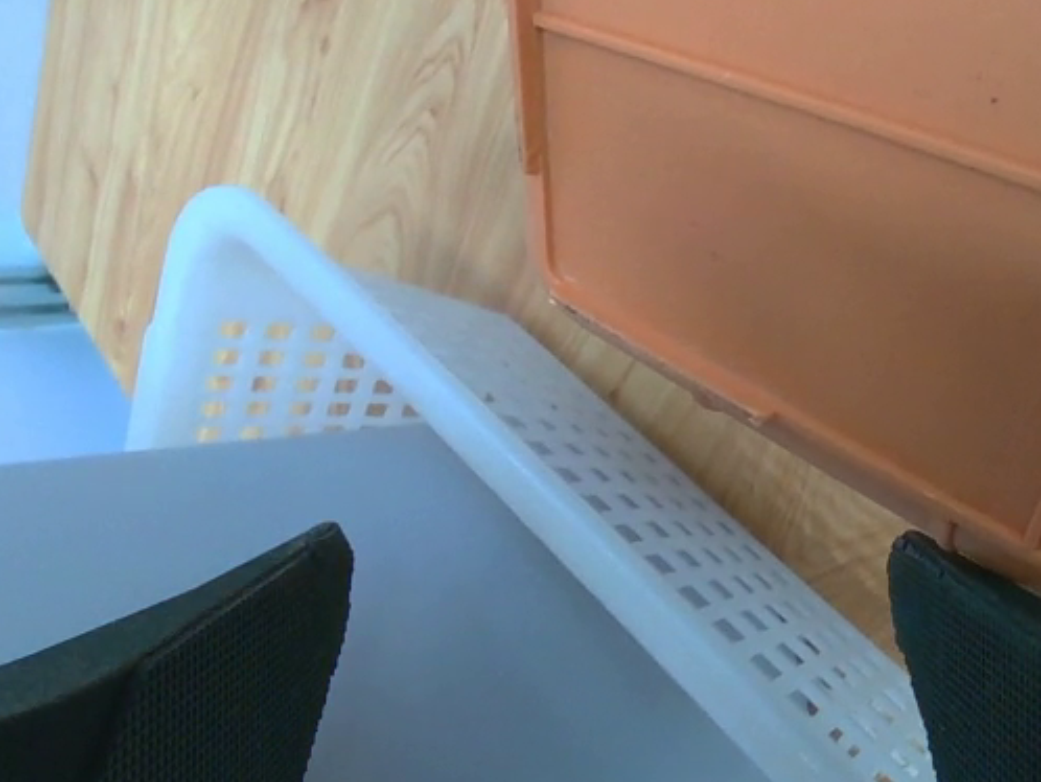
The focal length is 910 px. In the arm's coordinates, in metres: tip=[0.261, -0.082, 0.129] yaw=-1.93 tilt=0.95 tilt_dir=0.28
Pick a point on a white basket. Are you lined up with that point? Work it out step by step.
White basket: pixel (295, 346)
Spot straight below the gripper: (906, 446)
Gap right in the picture: about -0.166 m
Gap up in the picture: about 0.020 m
Picture right, in the arm's axes = (cos(yaw), sin(yaw)) = (cos(-1.93), sin(-1.93)) = (-0.352, -0.936)
Picture up, in the arm's axes = (-sin(yaw), cos(yaw)) = (0.936, -0.352)
Move = gap right * picture right + gap up * picture up = -0.166 * (-0.352, -0.936) + 0.020 * (0.936, -0.352) = (0.077, 0.148) m
Target = tip + move = (0.261, -0.082) + (0.077, 0.148) = (0.338, 0.066) m
Length of the move = sqrt(0.077^2 + 0.148^2) = 0.167 m
Lined up (within 0.02 m)? 0.167 >= 0.02, so no
